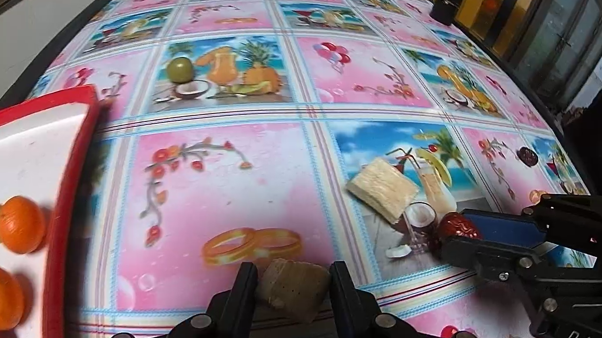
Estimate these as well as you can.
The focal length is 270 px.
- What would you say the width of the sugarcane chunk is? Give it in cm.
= 2.8
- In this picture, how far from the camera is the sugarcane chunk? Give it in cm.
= 10.5
